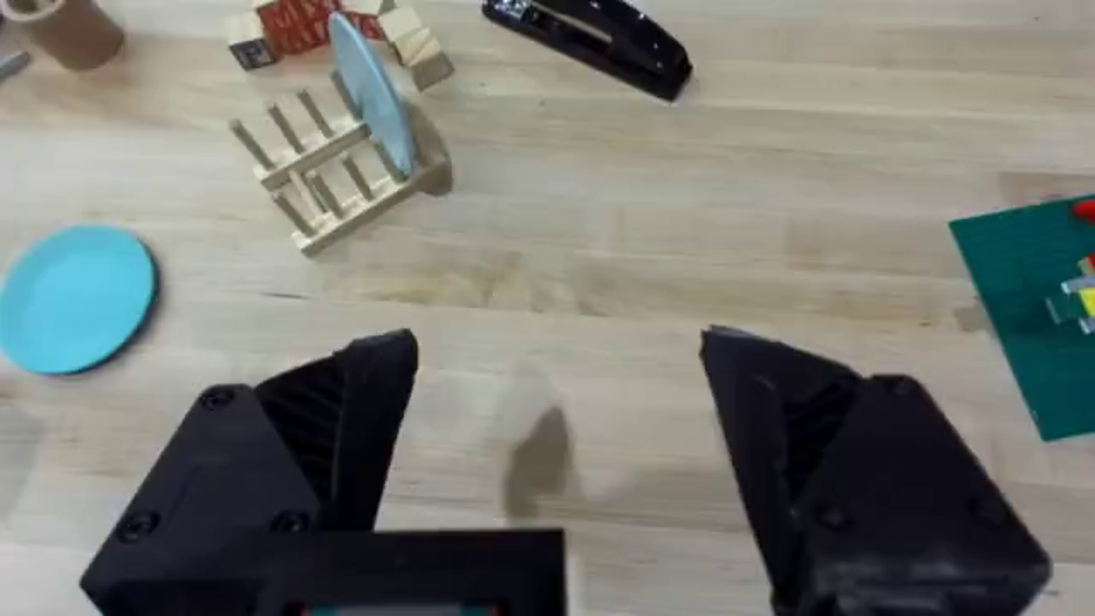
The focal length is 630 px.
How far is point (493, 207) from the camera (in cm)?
47.7
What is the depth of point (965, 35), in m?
0.515
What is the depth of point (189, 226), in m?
0.481
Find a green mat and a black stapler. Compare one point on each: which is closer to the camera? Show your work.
Green mat: pixel (1027, 308), depth: about 43.4 cm
Black stapler: pixel (589, 40), depth: about 50.5 cm
Depths: 43.4 < 50.5
Closer: green mat
